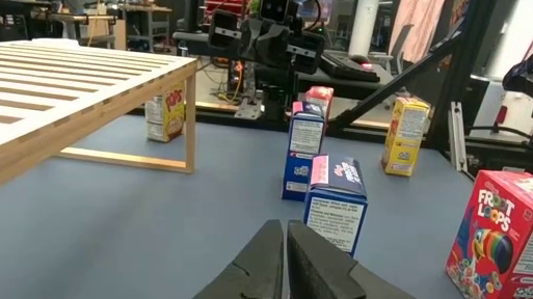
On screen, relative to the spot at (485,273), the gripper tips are higher.
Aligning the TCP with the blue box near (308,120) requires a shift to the right.
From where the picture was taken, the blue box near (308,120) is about 16.5 inches away.
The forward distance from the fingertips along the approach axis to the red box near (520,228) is 5.4 inches.
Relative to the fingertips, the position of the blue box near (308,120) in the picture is higher.
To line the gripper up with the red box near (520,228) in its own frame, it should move 7.8 inches to the right and 2.9 inches down.
